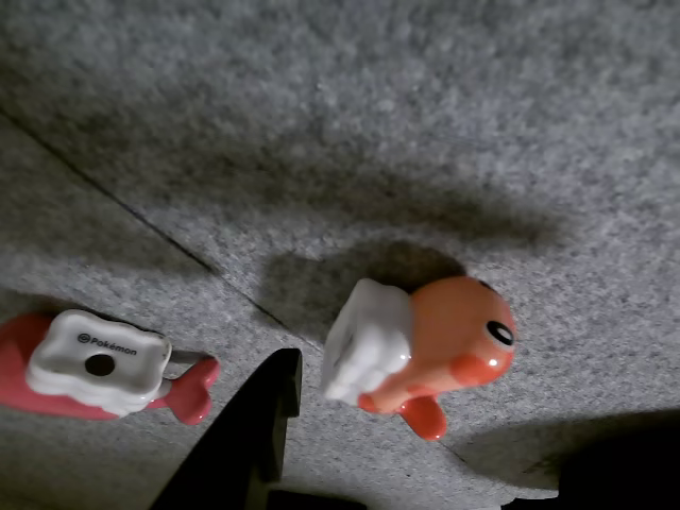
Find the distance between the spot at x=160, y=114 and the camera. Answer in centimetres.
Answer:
9.4cm
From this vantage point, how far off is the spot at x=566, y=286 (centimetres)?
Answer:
12.8cm
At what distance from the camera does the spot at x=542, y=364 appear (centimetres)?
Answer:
16.0cm
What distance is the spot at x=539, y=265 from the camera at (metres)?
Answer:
0.123m
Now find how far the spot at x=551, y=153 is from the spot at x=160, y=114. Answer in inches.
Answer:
5.7in
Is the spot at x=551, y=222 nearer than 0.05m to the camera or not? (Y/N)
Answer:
N
